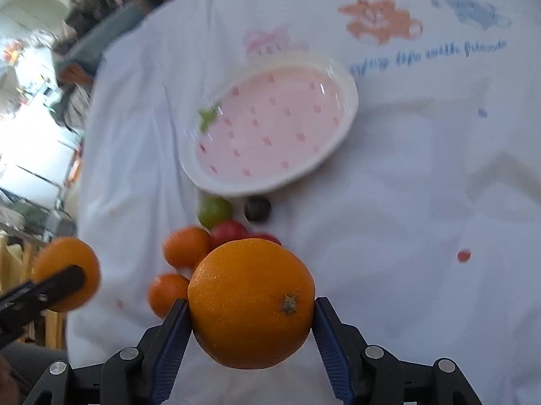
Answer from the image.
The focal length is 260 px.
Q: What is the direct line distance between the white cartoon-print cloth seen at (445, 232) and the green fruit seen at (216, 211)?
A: ~19 cm
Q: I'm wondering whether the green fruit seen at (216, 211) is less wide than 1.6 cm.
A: no
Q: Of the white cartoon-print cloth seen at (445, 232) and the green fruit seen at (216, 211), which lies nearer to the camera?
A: the white cartoon-print cloth
